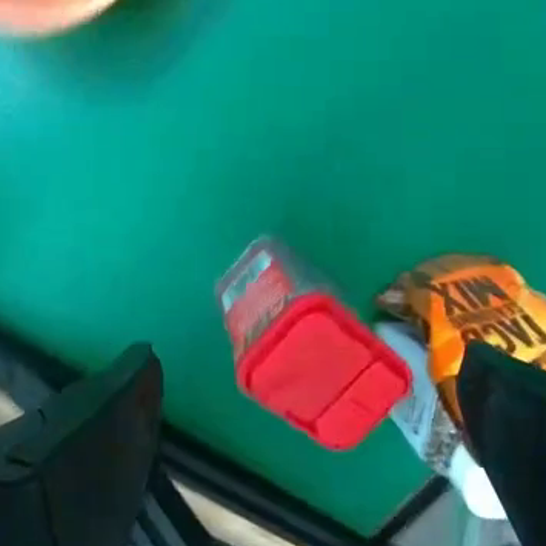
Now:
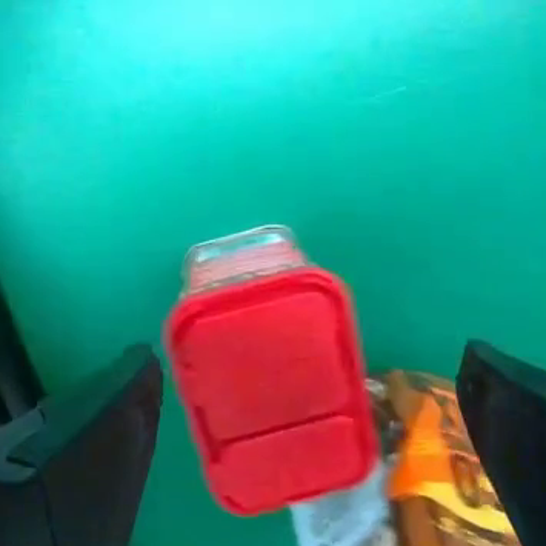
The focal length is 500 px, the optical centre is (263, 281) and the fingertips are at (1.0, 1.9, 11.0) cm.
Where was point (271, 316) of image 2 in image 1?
[296, 340]
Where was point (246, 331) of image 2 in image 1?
[287, 358]
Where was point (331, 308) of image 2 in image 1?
[328, 316]
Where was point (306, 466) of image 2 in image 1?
[370, 402]
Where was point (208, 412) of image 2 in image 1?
[293, 411]
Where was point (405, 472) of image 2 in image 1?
[436, 360]
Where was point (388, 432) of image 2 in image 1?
[418, 327]
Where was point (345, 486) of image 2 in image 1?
[401, 397]
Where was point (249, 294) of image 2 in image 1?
[275, 339]
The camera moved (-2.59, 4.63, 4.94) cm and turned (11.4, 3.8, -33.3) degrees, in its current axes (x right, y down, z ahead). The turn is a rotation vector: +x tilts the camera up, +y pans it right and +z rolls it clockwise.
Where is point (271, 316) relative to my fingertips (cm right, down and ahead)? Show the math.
Same point in image 1: (296, 340)
Lens distortion: small
Without the rotation = (296, 340) rotated by (-11.4, -3.8, 33.3) degrees = (197, 438)
Parallax in y = 438 - 316 = 122 px
Pixels from centre = 438 - 281 = 157 px
Depth = (focal length × move down - pixels from centre × move ahead) / parallax = (500 × 4.63 - 157 × 4.94) / 122 = (2315 - 775.58) / 122 = 1539.42 / 122 = 12.6 cm
Right of the camera = (x - centre x) × depth / focal length = (271 - 263) × 12.6 / 500 = 0.2 cm
Down from the camera = (y - centre y) × depth / focal length = (316 - 281) × 12.6 / 500 = 0.9 cm
From the fingertips = (right, down, depth) - fingertips = (0.2, 0.9, 12.6) - (1.0, 1.9, 11.0) = (-0.8, -1.0, 1.6) cm
Is that point where the fingertips would close? no
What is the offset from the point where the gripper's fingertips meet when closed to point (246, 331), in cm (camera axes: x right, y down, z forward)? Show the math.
Same point in image 1: (287, 358)
Lens distortion: small
Without the rotation = (287, 358) rotated by (-11.4, -3.8, 33.3) degrees = (178, 450)
Parallax in y = 450 - 331 = 119 px
Pixels from centre = 450 - 281 = 169 px
Depth = (focal length × move down - pixels from centre × move ahead) / parallax = (500 × 4.63 - 169 × 4.94) / 119 = (2315 - 834.86) / 119 = 1480.14 / 119 = 12.4 cm
Right of the camera = (x - centre x) × depth / focal length = (246 - 263) × 12.4 / 500 = -0.4 cm
Down from the camera = (y - centre y) × depth / focal length = (331 - 281) × 12.4 / 500 = 1.2 cm
From the fingertips = (right, down, depth) - fingertips = (-0.4, 1.2, 12.4) - (1.0, 1.9, 11.0) = (-1.4, -0.7, 1.4) cm
Is that point where the fingertips would close? no
